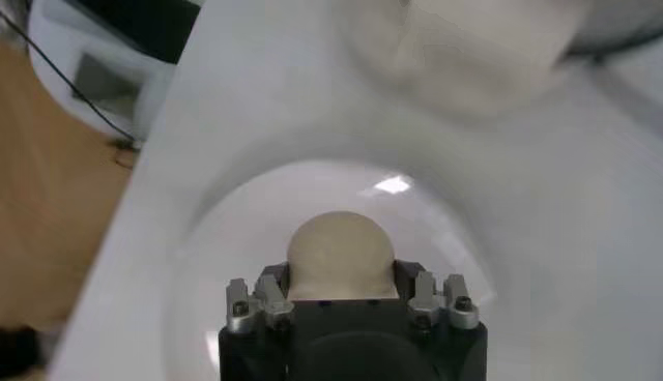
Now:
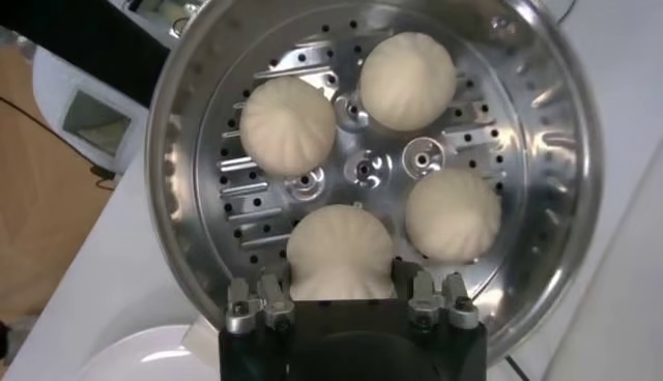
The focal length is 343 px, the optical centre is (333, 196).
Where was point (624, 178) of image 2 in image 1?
out of view
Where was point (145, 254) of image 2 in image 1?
[237, 106]
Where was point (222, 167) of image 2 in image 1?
out of view
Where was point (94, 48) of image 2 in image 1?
out of view
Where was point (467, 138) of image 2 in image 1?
out of view
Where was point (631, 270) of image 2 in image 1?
out of view
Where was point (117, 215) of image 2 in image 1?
[197, 67]
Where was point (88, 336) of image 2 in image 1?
[184, 212]
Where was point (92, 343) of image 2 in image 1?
[190, 218]
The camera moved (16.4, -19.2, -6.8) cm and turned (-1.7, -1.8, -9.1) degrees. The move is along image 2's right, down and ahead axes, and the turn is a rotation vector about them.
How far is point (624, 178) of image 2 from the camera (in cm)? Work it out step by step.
In image 1: out of view, so can't triangulate
Depth by eye: about 45.8 cm
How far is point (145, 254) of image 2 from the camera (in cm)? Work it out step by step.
In image 1: (237, 106)
Lens distortion: small
Corrected for the turn = (237, 106) rotated by (1.7, 1.8, 9.1) degrees = (264, 83)
Parallax in y = 83 - 254 = -171 px
Pixels from centre = 83 - 196 = -113 px
Depth = (focal length * move down - pixels from centre * move ahead) / parallax = (343 * (-19.2) - (-113) * (-6.8)) / (-171) = (-6585.6 - 768.4) / (-171) = -7354 / (-171) = 43.0 cm
